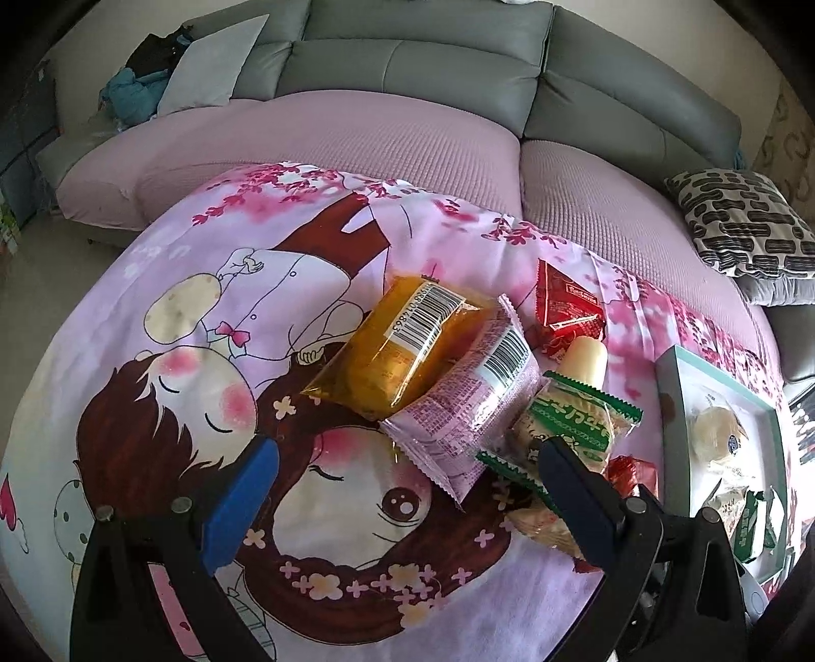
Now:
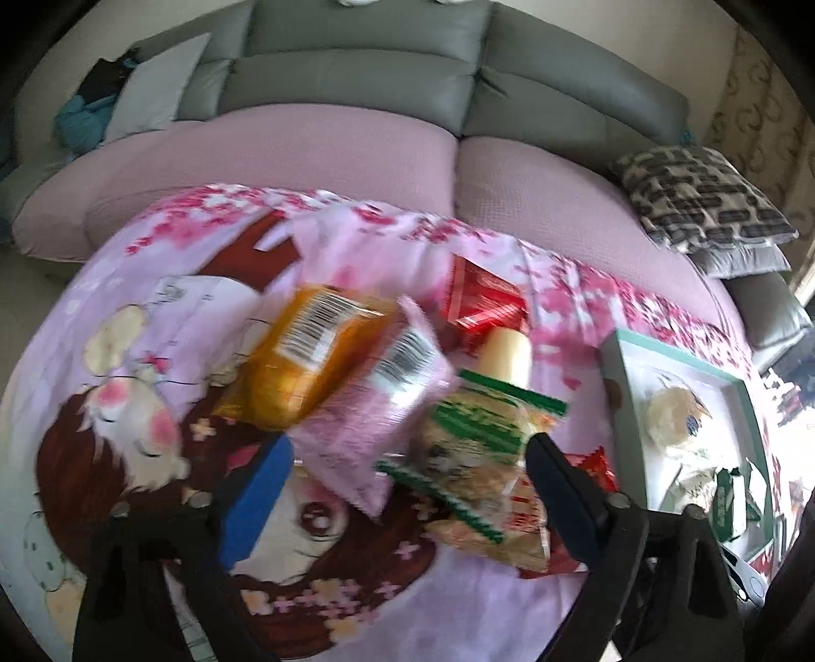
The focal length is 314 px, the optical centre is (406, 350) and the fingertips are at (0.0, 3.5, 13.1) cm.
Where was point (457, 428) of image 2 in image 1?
[552, 424]
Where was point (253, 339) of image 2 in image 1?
[342, 321]
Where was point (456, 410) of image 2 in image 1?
[551, 407]
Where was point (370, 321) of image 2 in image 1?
[467, 314]
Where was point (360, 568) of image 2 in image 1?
[440, 554]
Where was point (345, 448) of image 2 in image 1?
[450, 436]
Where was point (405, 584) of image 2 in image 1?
[478, 572]
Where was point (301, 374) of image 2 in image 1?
[410, 360]
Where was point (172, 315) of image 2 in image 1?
[250, 288]
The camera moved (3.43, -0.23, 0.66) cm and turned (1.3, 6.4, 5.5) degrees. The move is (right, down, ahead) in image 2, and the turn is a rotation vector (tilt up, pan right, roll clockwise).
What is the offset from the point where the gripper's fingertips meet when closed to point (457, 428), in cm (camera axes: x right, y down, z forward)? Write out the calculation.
Same point in image 1: (552, 424)
Lens distortion: too large to triangulate
Depth ~ 13.0 cm
Right of the camera = (x - centre x) * depth / focal length = (457 - 406) * 13.0 / 314 = 2.1 cm
Down from the camera = (y - centre y) * depth / focal length = (428 - 350) * 13.0 / 314 = 3.2 cm
From the fingertips = (right, down, depth) - fingertips = (2.1, 3.2, 13.0) - (0.0, 3.5, 13.1) = (2.1, -0.3, -0.1) cm
Would the fingertips close on that exact spot? maybe
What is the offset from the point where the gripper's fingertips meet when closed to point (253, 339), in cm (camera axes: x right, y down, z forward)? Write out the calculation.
Same point in image 1: (342, 321)
Lens distortion: too large to triangulate
Depth ~ 18.3 cm
Right of the camera ~ -9.7 cm
Down from the camera ~ -0.7 cm
From the fingertips = (right, down, depth) - fingertips = (-9.7, -0.7, 18.3) - (0.0, 3.5, 13.1) = (-9.7, -4.2, 5.2) cm
Would the fingertips close on that exact spot? no
